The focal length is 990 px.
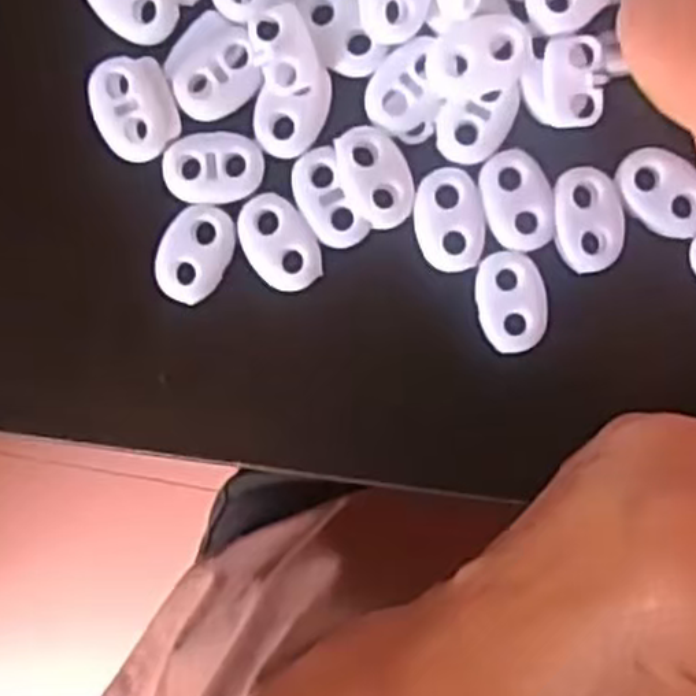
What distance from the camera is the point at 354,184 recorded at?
0.741 ft

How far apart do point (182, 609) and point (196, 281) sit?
227mm

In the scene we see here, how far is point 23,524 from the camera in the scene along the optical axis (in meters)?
1.093

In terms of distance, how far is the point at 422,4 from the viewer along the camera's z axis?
8.61 inches

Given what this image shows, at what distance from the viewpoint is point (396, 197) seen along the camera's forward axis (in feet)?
0.742

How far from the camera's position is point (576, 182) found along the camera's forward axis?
0.730 ft

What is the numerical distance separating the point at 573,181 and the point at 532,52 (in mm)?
28

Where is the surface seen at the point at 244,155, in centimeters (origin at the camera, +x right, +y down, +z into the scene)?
(-2.3, -4.2, 22.8)

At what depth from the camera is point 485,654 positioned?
7.08 inches

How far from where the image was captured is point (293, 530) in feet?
1.322

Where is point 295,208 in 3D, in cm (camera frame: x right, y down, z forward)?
(-1.2, -3.0, 22.6)

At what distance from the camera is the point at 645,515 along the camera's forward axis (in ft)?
0.527

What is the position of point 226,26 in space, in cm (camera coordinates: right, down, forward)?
(-2.6, -6.9, 22.7)

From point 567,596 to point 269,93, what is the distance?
0.414 ft

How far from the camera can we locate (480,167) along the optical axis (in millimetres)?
225

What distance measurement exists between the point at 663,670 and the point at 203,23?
0.543 ft

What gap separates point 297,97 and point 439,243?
0.044 metres
